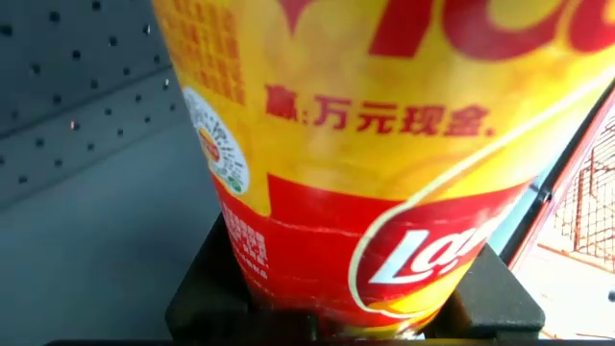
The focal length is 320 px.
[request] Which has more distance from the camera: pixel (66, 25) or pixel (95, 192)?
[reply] Pixel (95, 192), it's more distant.
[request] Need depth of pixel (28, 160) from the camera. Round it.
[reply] 21 cm from the camera.
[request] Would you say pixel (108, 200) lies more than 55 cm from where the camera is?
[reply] no
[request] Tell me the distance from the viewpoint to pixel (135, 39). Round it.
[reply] Its depth is about 23 cm.
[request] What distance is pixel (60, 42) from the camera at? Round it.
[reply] Roughly 19 cm.
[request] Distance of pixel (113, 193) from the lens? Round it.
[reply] 24 cm.
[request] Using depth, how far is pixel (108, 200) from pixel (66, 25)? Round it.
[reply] That's roughly 12 cm.
